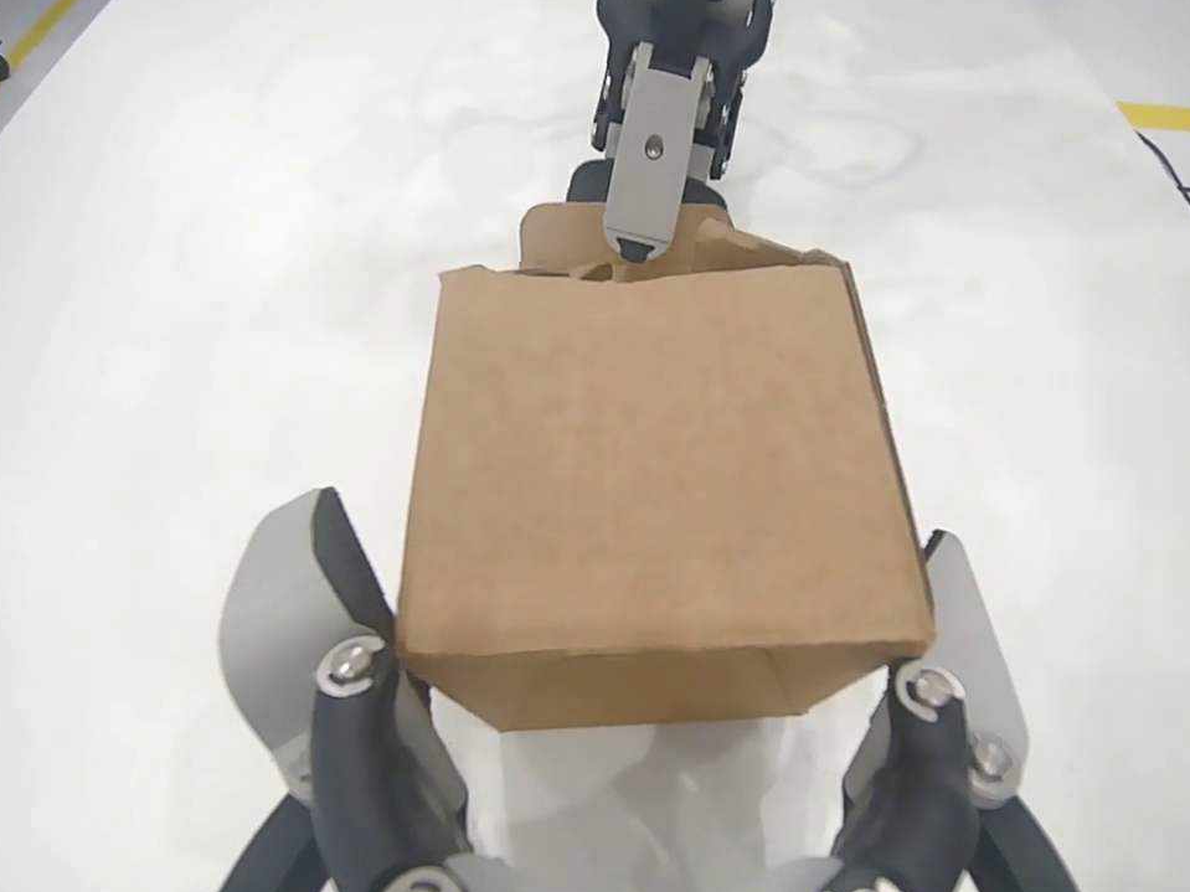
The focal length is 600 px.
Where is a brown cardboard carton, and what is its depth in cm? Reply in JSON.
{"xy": [662, 516], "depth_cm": 9.3}
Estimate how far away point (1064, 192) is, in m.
0.263
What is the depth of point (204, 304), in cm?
22.1
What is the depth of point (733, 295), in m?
0.116
